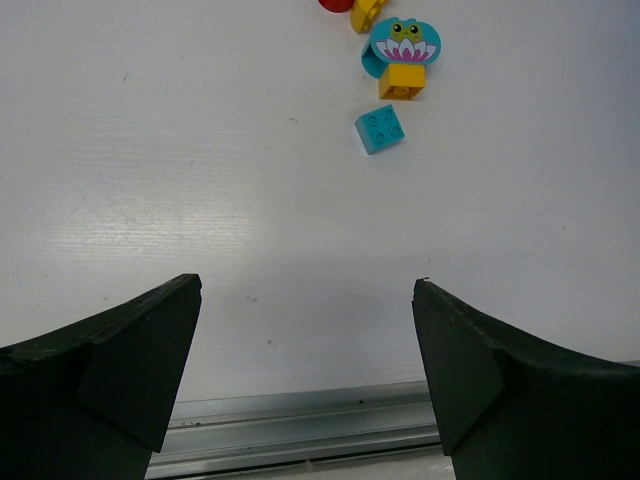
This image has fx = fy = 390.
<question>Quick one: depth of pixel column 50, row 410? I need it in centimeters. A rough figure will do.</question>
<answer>7 centimeters</answer>
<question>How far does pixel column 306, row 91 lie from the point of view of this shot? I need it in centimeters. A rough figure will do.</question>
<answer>35 centimeters</answer>
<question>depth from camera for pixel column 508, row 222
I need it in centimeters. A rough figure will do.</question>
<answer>38 centimeters</answer>
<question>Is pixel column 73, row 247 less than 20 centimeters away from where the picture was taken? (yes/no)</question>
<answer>no</answer>
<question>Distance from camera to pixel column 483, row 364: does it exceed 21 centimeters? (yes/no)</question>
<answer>no</answer>
